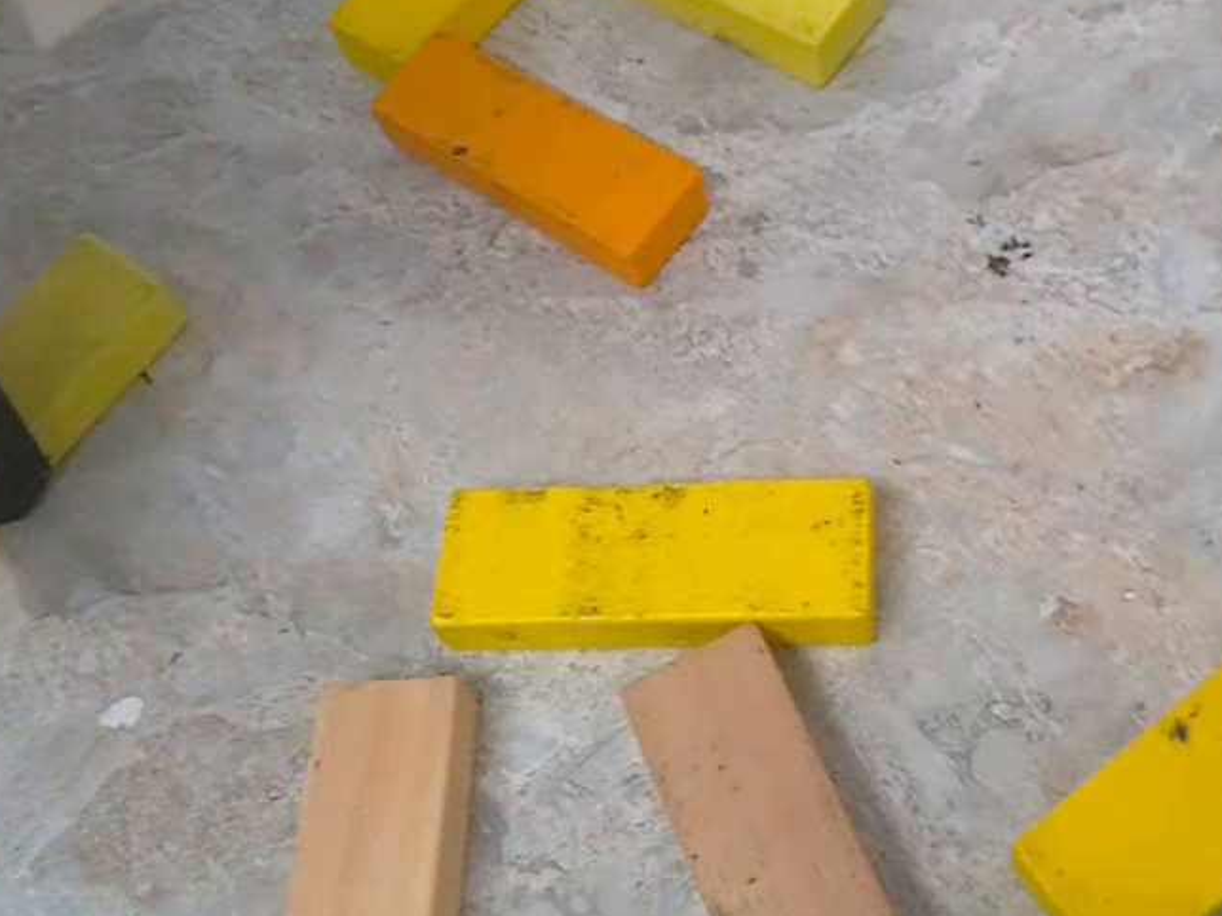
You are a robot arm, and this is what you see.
the propped yellow block at [671, 565] breadth (metres): 0.031
true distance the orange block at [582, 177] to the propped yellow block at [671, 565] (metres): 0.102
the propped yellow block at [671, 565] length (metres): 0.091
